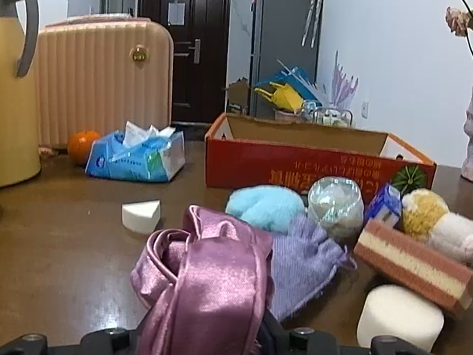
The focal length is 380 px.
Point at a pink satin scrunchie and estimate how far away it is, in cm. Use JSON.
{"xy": [202, 279], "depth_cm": 9.7}
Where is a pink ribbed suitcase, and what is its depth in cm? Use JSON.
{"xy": [104, 72], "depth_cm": 58.4}
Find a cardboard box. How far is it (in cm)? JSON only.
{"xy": [244, 151], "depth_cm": 48.3}
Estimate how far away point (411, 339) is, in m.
0.206
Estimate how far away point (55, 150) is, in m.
0.644
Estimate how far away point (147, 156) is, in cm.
51.5
